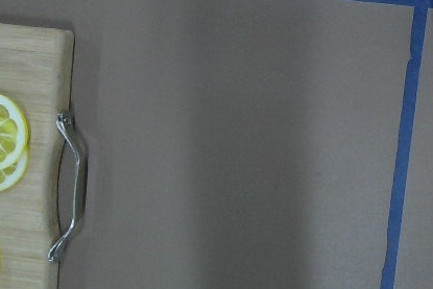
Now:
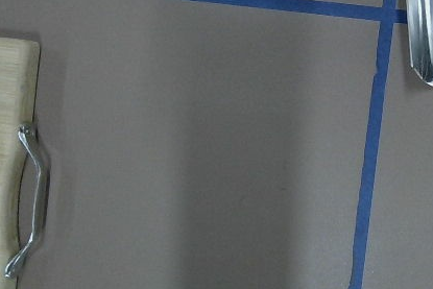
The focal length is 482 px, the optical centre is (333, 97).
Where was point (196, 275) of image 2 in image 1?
[234, 259]
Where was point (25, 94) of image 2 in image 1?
[62, 83]
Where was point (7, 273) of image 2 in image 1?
[50, 258]
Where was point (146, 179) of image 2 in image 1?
[183, 166]
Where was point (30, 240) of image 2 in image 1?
[71, 227]
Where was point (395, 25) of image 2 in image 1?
[430, 10]
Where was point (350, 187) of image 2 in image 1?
[384, 171]
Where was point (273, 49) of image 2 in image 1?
[307, 36]
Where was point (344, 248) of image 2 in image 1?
[379, 232]
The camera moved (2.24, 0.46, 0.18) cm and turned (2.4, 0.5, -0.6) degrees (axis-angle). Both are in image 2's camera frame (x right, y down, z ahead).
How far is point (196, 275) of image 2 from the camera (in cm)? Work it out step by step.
Same point in image 1: (234, 259)
Lens distortion: small
With the camera's turn undone = (234, 259) rotated by (-2.4, -0.5, 0.6) degrees = (226, 281)
Parallax in x = 226 − 196 = 30 px
Pixels from centre = 226 − 333 = -107 px
Depth = (focal length × move right − pixels from centre × move ahead) ÷ parallax = (482 × 2.24 − (-107) × 0.18) ÷ 30 = (1079.68 − (-19.26)) ÷ 30 = 1098.94 ÷ 30 = 36.6 cm
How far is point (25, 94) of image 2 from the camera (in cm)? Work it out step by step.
Same point in image 1: (62, 83)
Lens distortion: small
With the camera's turn undone = (62, 83) rotated by (-2.4, -0.5, 0.6) degrees = (57, 100)
Parallax in x = 57 − 25 = 32 px
Pixels from centre = 57 − 333 = -276 px
Depth = (focal length × move right − pixels from centre × move ahead) ÷ parallax = (482 × 2.24 − (-276) × 0.18) ÷ 32 = (1079.68 − (-49.68)) ÷ 32 = 1129.36 ÷ 32 = 35.3 cm
